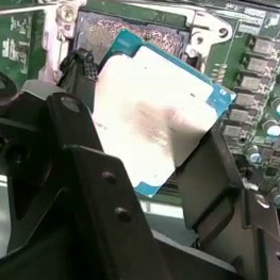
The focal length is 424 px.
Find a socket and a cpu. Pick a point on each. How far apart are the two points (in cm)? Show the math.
Socket: at (106, 28), depth ≈ 22.3 cm
Cpu: at (156, 114), depth ≈ 14.9 cm
Offset across the image ≈ 5.3 cm
Depth offset = 22.3 - 14.9 = 7.4 cm
Straight-line distance = sqrt(offset across the image^2 + depth offset^2) = sqrt(5.3^2 + 7.4^2) = 9.1 cm
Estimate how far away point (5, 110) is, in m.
0.11
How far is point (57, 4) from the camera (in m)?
0.21
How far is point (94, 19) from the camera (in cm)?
22.0
